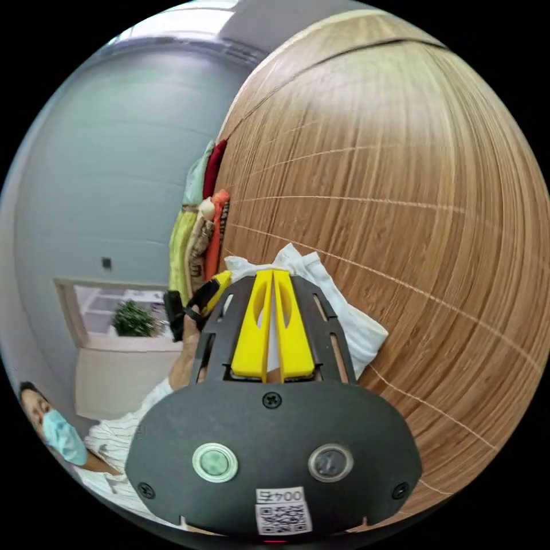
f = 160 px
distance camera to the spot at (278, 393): 0.046 meters
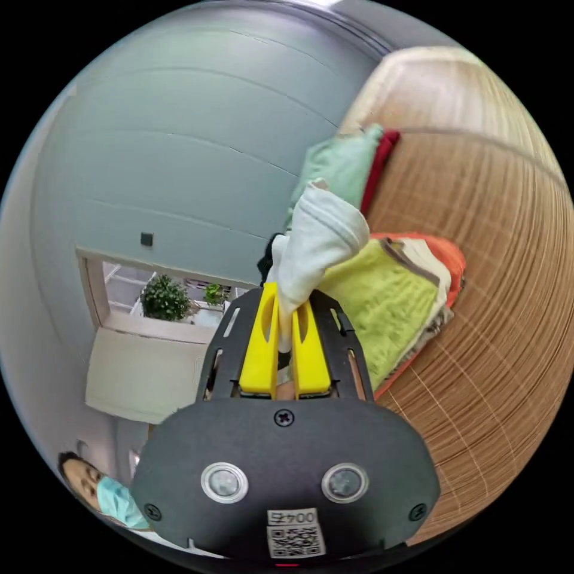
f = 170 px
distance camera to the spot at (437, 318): 0.172 meters
